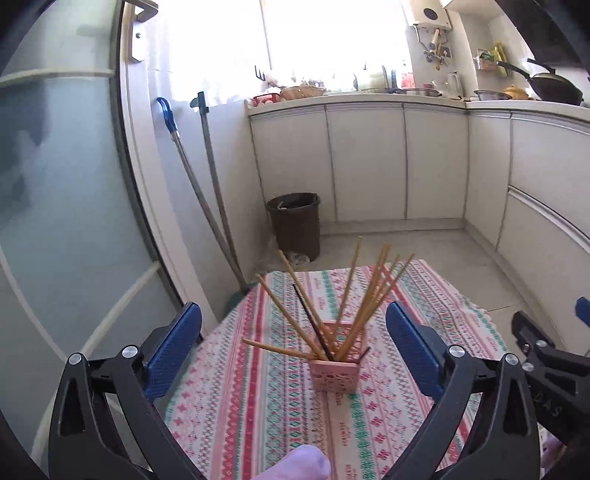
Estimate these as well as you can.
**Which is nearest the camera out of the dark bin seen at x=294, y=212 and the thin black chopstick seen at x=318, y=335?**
thin black chopstick

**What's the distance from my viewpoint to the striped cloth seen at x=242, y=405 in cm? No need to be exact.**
29

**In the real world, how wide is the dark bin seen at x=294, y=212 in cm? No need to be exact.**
22

